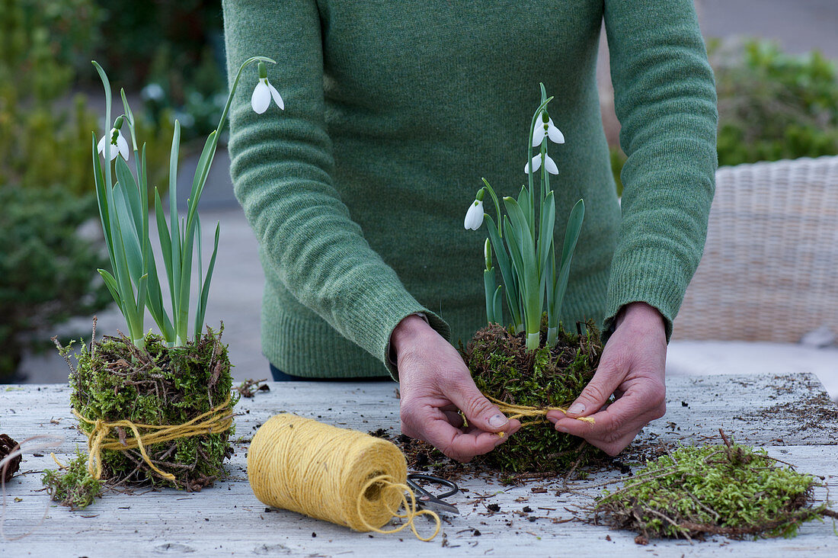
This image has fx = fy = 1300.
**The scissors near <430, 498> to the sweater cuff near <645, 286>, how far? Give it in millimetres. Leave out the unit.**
299

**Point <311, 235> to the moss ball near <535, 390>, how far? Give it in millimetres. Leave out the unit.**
271

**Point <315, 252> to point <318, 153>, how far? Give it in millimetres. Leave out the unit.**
131

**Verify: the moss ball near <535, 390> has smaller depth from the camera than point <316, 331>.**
yes

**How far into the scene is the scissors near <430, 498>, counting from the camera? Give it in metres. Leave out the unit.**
1.143

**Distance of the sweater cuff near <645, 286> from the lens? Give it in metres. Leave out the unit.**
1.252

